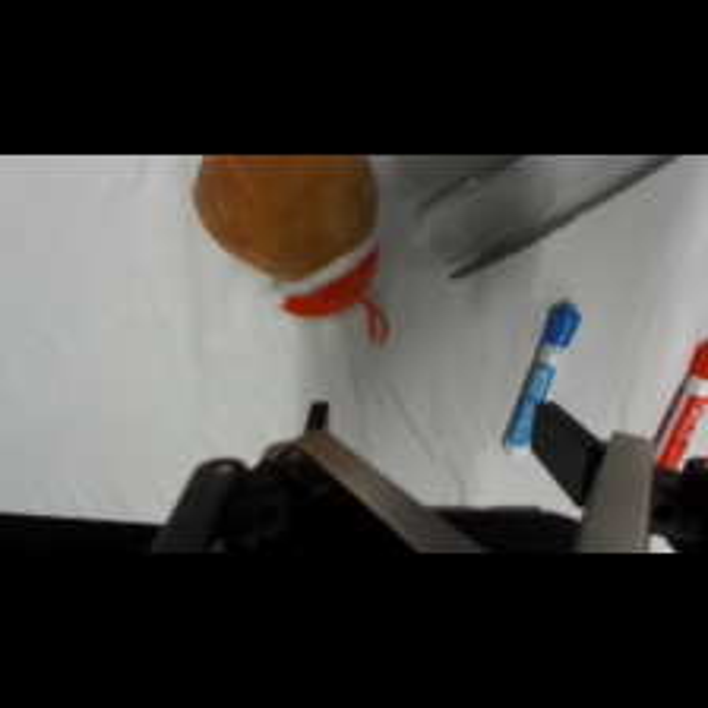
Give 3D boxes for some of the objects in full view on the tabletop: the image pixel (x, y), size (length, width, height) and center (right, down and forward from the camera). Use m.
brown plush toy: [308, 222]; [0.117, 0.095, 0.078]; [-0.032, -0.057, 0.241] m

